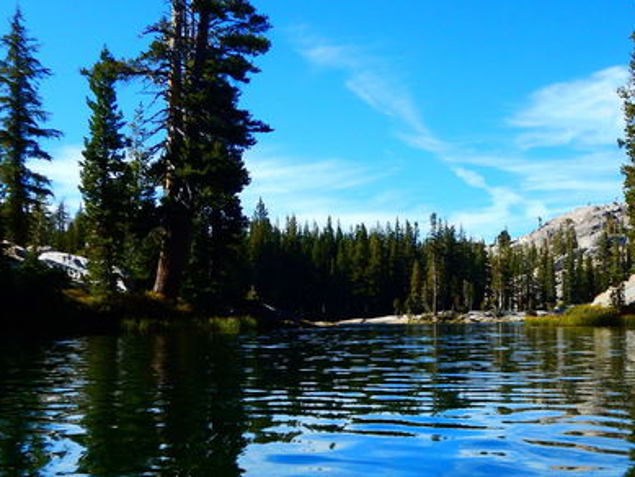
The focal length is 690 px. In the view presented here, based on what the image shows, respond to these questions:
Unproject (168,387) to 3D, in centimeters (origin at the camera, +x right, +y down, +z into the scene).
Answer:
(-209, 220, 1050)

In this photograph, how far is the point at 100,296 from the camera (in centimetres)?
2863

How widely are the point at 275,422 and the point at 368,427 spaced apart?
3.46ft

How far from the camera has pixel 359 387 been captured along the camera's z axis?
1102 centimetres

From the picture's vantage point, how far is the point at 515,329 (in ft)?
122

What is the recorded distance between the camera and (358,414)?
8.32 m

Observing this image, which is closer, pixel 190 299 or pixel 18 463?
pixel 18 463

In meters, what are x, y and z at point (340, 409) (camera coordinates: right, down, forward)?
(0.31, 2.18, 8.74)

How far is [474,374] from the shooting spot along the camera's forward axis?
41.4ft

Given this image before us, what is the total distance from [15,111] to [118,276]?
1832 centimetres

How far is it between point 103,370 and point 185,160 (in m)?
18.8

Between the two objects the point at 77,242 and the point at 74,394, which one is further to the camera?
the point at 77,242

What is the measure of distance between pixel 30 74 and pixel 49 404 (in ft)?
138

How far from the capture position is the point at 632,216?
151 ft

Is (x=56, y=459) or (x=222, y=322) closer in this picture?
(x=56, y=459)

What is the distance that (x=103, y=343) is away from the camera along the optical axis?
20.6 m

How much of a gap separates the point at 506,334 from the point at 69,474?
27.9 metres

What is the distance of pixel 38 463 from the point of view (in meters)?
5.81

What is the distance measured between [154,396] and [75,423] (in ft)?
6.83

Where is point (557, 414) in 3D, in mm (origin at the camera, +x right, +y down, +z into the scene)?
(2806, 2065, 7629)

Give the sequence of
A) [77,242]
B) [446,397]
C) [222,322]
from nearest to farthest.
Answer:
[446,397], [222,322], [77,242]

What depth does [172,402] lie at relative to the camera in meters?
9.06

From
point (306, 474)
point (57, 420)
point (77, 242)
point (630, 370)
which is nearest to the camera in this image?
point (306, 474)
